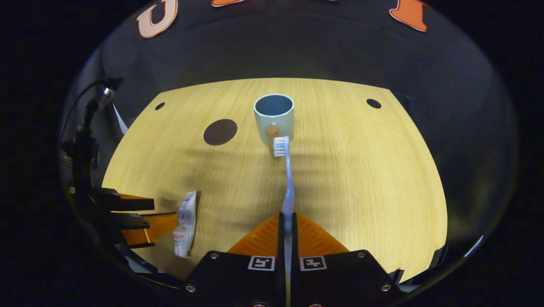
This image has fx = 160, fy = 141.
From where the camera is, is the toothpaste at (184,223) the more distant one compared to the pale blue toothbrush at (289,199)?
Yep
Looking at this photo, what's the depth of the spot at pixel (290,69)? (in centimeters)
48.0 centimeters
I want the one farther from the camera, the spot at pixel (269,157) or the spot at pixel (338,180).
The spot at pixel (269,157)
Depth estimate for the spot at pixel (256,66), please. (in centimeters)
48.6 centimeters
